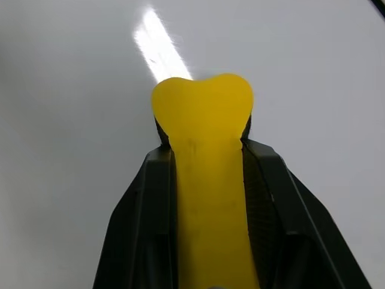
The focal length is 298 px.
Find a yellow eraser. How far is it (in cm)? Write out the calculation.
Position in the image: (204, 172)
Opposite edges: (202, 80), (209, 288)
Size in pixels = sqrt((209 - 202)^2 + (288 - 80)^2) = 208 px
Physical size ≈ 6.1 cm
Distance from the camera = focal length * physical size / size in pixels = 298 * 6.1 / 208 = 8.7 cm
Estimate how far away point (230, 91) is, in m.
0.097
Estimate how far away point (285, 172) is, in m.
0.073
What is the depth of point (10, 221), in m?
0.111
